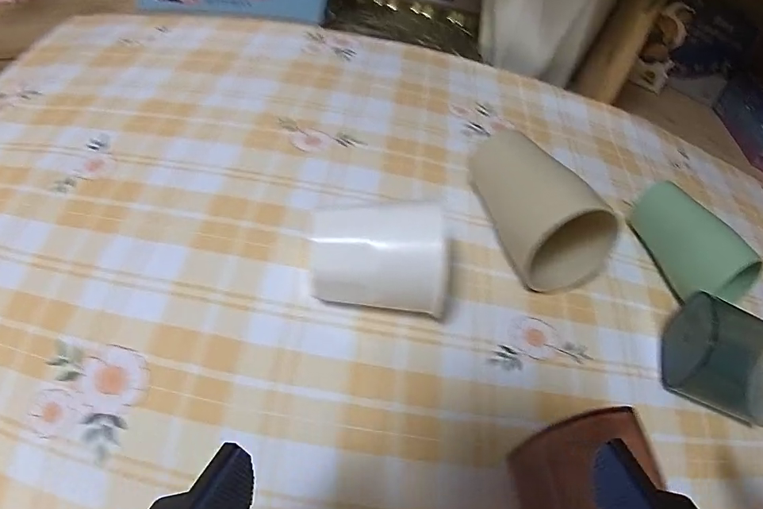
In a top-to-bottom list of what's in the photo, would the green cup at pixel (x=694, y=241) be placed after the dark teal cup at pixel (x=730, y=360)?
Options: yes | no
no
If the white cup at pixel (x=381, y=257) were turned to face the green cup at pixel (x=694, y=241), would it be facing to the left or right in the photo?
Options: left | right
right
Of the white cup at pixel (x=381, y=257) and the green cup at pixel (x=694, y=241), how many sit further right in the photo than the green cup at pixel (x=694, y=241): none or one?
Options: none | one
none
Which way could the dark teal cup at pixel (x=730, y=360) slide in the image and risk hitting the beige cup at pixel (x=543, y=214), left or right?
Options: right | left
left
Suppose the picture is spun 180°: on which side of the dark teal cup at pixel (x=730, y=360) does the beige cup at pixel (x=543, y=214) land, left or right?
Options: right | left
right
